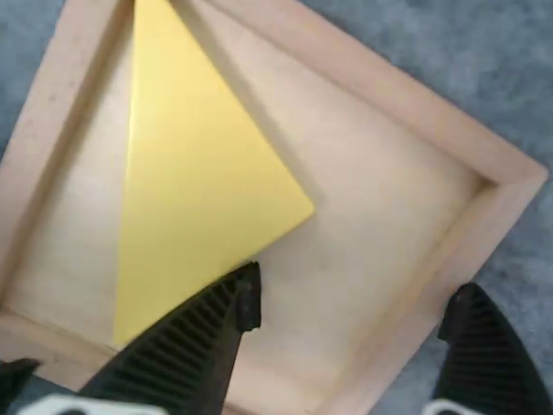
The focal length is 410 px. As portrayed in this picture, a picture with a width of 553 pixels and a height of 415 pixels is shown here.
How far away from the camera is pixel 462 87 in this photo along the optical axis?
0.351 ft

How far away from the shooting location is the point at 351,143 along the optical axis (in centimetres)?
10.9

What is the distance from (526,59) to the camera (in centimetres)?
10.5

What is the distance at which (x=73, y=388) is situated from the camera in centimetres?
12.2

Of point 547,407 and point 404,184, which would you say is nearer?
point 547,407

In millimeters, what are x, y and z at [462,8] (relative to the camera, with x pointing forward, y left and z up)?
(102, -46, 49)

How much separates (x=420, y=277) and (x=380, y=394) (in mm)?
39

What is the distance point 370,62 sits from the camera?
99 mm

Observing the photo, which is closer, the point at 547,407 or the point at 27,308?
the point at 547,407

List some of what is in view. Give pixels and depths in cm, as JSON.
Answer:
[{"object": "tray", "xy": [366, 70], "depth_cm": 10.0}]

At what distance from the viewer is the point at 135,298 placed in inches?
4.41

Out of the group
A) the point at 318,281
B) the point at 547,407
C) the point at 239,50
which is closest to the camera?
the point at 547,407

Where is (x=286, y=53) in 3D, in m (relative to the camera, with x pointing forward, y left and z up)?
(0.100, -0.002, 0.037)

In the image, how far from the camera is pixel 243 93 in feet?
0.335

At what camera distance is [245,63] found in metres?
0.100

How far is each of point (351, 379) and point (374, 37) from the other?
98 mm

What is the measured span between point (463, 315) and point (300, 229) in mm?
47
